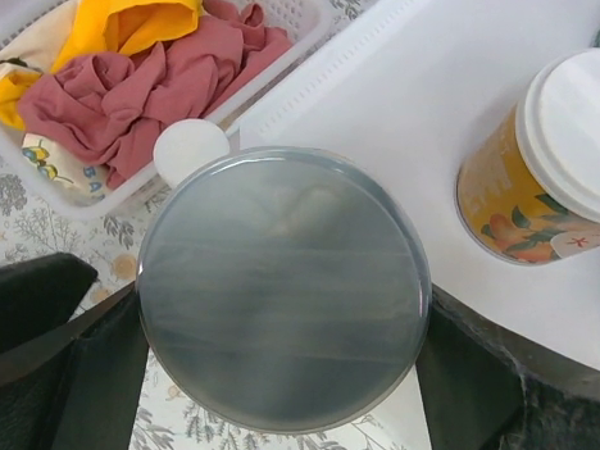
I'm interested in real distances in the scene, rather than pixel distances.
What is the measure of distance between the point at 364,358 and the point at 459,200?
131 millimetres

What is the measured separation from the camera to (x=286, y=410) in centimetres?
12.5

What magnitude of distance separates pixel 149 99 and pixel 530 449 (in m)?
0.434

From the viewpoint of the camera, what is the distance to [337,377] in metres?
0.123

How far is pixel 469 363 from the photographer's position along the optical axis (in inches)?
3.83

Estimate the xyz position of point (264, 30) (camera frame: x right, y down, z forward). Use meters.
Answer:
(-0.041, -0.225, 0.576)

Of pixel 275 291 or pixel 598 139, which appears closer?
pixel 275 291

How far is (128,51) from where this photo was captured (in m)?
0.522

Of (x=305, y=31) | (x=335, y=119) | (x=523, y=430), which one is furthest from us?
(x=305, y=31)

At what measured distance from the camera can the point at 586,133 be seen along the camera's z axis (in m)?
0.168

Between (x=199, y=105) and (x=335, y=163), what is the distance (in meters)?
0.376

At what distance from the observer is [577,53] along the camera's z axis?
18.0cm

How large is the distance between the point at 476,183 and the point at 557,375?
146 mm

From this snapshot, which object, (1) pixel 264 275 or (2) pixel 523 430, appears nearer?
(2) pixel 523 430

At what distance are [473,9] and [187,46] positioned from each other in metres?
0.305

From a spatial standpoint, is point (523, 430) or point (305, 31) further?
point (305, 31)

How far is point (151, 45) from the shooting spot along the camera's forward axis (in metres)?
0.516

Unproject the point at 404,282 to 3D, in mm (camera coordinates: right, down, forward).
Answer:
(25, 14, 120)

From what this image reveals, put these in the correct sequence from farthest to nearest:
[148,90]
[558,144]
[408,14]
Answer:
[148,90] > [408,14] > [558,144]

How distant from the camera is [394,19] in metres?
0.263

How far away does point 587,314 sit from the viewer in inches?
8.80

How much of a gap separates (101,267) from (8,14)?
291 mm

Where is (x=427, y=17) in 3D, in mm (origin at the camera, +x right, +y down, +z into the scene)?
(67, -110, 265)
